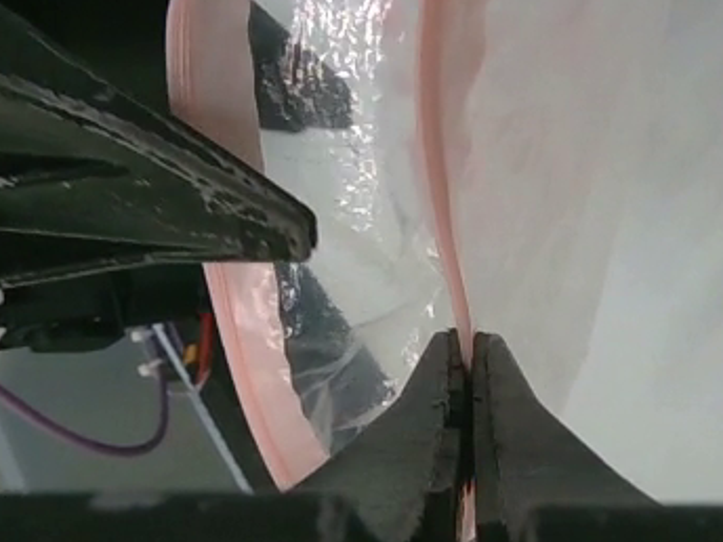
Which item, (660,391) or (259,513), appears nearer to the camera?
(259,513)

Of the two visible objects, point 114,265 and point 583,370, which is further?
point 583,370

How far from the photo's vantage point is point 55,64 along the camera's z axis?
5.31 inches

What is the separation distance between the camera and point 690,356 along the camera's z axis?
1.056ft

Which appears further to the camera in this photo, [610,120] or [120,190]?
[610,120]

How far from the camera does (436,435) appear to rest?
93mm

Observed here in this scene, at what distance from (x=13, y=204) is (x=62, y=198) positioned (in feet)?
0.034

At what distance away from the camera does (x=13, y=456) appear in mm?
1006

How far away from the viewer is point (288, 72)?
17.6cm

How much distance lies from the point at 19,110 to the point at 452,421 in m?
0.088

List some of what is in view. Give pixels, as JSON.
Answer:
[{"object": "pink zipper", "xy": [438, 78]}]

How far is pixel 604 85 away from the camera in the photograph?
1.113ft

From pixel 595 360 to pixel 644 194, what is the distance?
0.079m

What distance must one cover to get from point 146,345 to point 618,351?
434 millimetres

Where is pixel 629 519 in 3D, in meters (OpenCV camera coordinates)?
(0.011, 0.010, 0.032)

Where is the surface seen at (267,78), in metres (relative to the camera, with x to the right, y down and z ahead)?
(-0.019, -0.040, 0.173)

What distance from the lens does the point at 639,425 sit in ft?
1.128

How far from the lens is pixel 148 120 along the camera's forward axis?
0.142m
